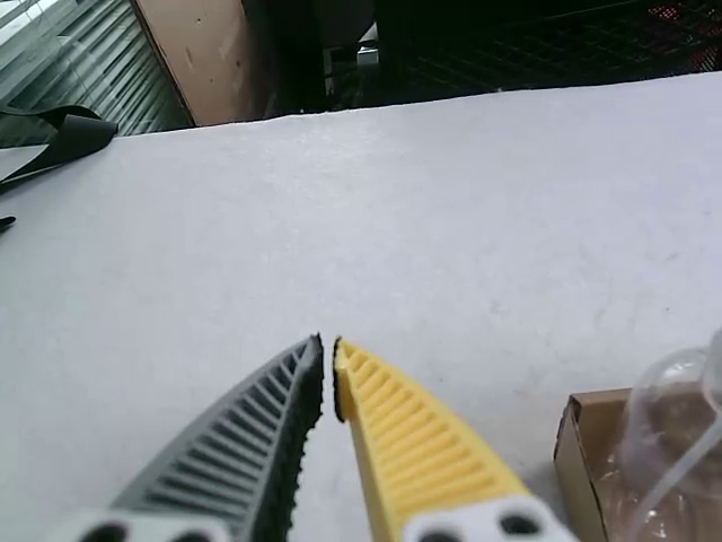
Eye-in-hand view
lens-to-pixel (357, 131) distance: 418mm.
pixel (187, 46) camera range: 1056mm.
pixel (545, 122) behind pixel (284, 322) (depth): 79mm.
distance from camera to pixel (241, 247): 345mm.
